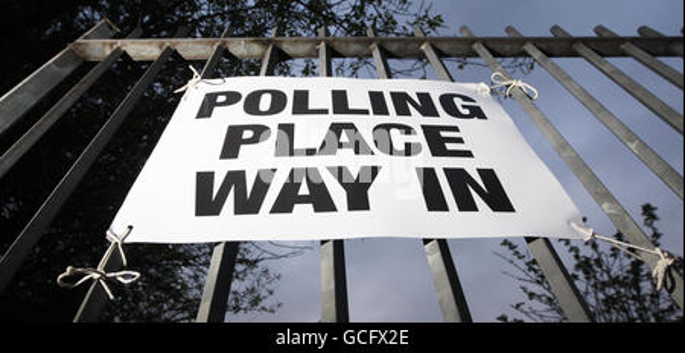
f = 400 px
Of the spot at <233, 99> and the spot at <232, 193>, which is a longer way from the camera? Farther: the spot at <233, 99>
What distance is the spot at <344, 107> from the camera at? Close to 76.4 cm.
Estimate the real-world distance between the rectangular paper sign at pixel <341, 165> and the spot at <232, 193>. Somewhere around 17.8 cm.
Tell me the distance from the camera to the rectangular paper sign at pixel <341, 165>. The rectangular paper sign at pixel <341, 165> sits about 64.6 cm away.
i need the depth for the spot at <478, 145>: Estimated at 71.2 cm.
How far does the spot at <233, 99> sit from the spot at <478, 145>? It's about 46.7 cm.
